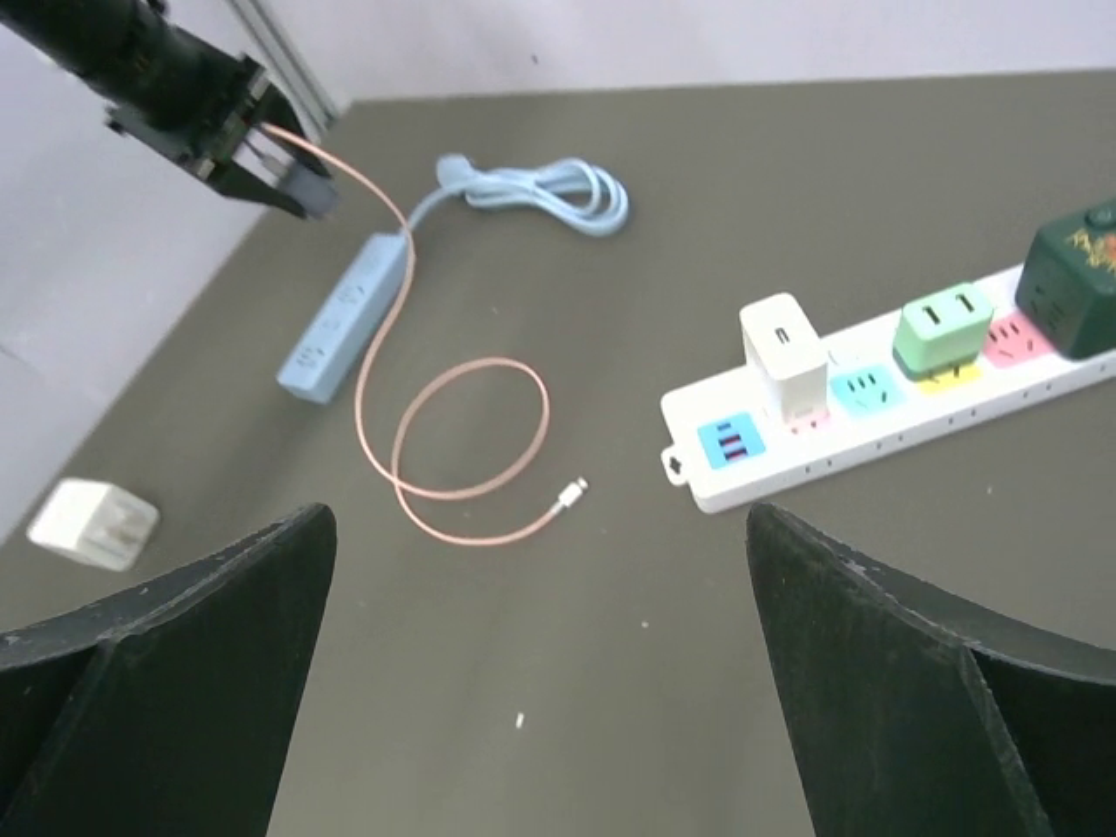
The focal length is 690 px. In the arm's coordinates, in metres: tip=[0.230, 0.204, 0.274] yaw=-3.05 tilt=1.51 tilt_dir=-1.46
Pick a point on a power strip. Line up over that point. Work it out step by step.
Power strip: at (734, 449)
Spot straight below the gripper: (706, 752)
Gap right in the picture ≈ 0.042 m
Gap up in the picture ≈ 0.158 m
Picture right, in the arm's axes = (cos(yaw), sin(yaw)) = (cos(-3.05), sin(-3.05)) = (-0.996, -0.091)
Picture up, in the arm's axes = (-sin(yaw), cos(yaw)) = (0.091, -0.996)
Move = gap right × picture right + gap up × picture up = 0.042 × (-0.996, -0.091) + 0.158 × (0.091, -0.996) = (-0.027, -0.161) m
New position = tip + move = (0.230, 0.204) + (-0.027, -0.161) = (0.203, 0.043) m
Length of the move = √((-0.027)² + (-0.161)²) = 0.163 m
Already lined up (within 0.02 m)? 0.163 ≥ 0.02, so no
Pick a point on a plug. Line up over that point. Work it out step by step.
Plug: at (785, 349)
Spot straight below the gripper: (706, 752)
Gap right in the picture ≈ 0.078 m
Gap up in the picture ≈ 0.179 m
Picture right, in the arm's axes = (cos(yaw), sin(yaw)) = (cos(-3.05), sin(-3.05)) = (-0.996, -0.091)
Picture up, in the arm's axes = (-sin(yaw), cos(yaw)) = (0.091, -0.996)
Move = gap right × picture right + gap up × picture up = 0.078 × (-0.996, -0.091) + 0.179 × (0.091, -0.996) = (-0.061, -0.185) m
New position = tip + move = (0.230, 0.204) + (-0.061, -0.185) = (0.169, 0.019) m
Length of the move = √((-0.061)² + (-0.185)²) = 0.195 m
Already lined up (within 0.02 m)? 0.195 ≥ 0.02, so no
